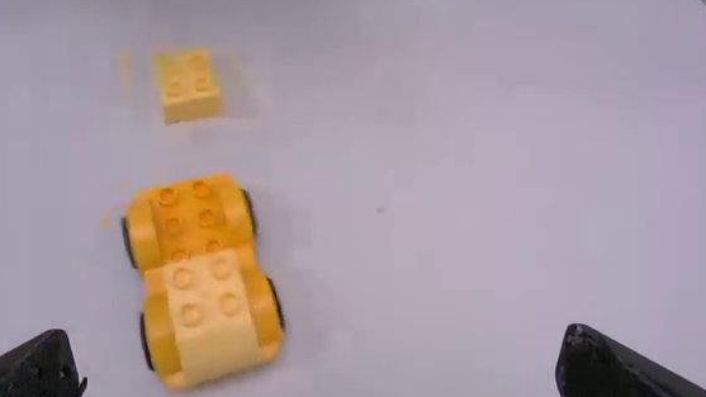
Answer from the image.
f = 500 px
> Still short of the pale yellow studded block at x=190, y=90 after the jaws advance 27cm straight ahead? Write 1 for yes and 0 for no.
0
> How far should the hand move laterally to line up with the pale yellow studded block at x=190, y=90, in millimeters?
From here, 70mm to the left.
